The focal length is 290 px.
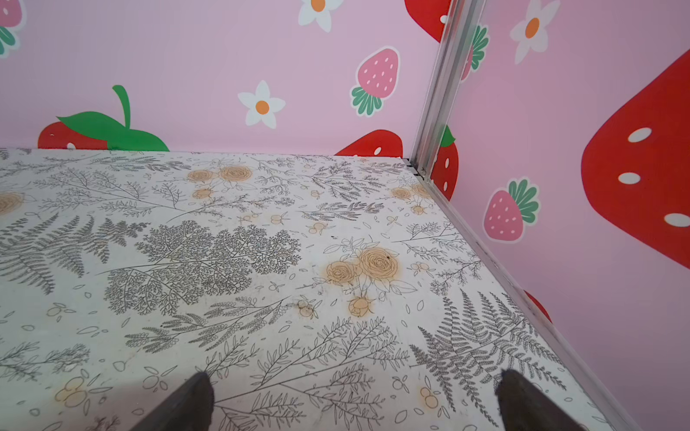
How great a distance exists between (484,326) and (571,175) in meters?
0.169

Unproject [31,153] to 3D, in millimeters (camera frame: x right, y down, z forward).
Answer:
(-370, -69, 361)

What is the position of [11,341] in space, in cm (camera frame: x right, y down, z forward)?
(-21.3, 7.6, 19.4)

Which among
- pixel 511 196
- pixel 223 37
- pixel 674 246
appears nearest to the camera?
pixel 674 246

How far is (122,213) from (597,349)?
1.560 feet

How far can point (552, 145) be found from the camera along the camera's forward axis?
0.993 ft

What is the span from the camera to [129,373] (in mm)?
187

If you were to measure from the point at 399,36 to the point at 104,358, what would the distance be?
0.468 m

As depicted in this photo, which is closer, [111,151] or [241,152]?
[111,151]

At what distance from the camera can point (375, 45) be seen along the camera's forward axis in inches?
16.84

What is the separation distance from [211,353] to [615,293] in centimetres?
33.5

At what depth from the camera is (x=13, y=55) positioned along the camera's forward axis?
34.8 cm

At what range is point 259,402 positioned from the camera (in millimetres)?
182

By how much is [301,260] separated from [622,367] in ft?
0.981

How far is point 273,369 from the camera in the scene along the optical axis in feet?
0.654

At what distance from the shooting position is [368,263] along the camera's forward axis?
0.948ft

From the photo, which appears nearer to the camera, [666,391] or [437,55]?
[666,391]

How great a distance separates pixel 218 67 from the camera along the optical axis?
0.399m

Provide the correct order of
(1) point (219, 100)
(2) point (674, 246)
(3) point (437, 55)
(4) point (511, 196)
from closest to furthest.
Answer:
(2) point (674, 246), (4) point (511, 196), (1) point (219, 100), (3) point (437, 55)

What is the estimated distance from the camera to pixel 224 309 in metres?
0.231

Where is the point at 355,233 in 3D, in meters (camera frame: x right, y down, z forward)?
(0.012, 0.019, 0.323)

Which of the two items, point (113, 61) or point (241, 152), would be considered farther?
point (241, 152)

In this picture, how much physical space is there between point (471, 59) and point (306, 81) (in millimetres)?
242
